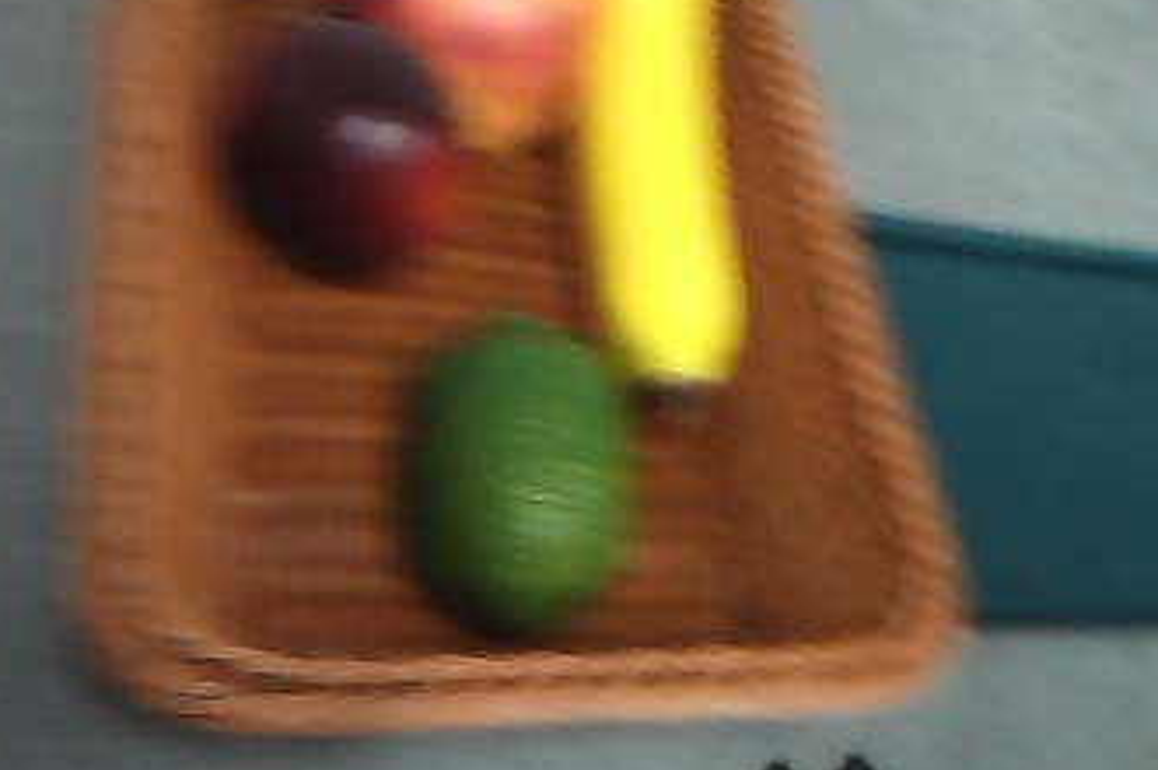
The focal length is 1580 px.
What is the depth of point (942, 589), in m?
0.388
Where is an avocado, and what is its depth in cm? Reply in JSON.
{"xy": [519, 439], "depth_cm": 36.3}
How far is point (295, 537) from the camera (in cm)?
38.3
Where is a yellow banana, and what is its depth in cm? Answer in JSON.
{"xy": [659, 187], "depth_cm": 44.9}
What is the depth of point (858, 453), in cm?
41.3
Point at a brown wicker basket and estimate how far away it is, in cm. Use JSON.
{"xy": [253, 600], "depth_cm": 37.0}
